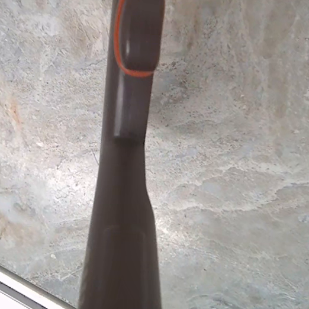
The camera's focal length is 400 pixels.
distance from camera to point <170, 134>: 12.8 inches
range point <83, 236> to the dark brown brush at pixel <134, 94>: 9.5 inches
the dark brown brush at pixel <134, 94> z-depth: 5.3 inches
